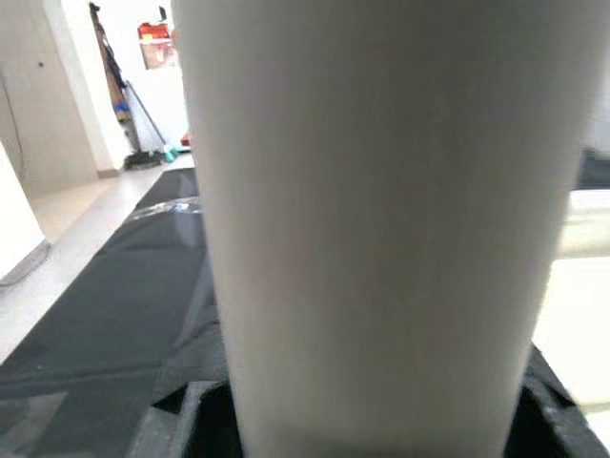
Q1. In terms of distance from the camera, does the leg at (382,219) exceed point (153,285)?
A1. No

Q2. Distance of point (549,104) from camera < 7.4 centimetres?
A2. Yes

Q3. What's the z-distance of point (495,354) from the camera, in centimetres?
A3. Point (495,354) sits about 5.3 centimetres away.

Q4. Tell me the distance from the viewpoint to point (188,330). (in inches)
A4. It's 12.6 inches away.

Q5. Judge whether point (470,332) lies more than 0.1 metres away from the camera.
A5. No

